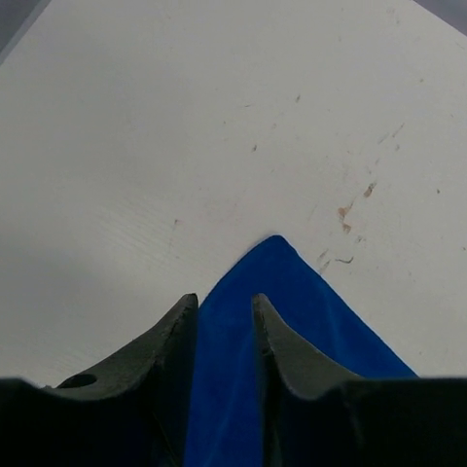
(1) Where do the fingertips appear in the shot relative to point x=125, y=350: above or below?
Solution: above
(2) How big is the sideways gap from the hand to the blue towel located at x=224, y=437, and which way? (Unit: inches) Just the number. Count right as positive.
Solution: -0.3
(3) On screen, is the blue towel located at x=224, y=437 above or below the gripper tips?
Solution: below
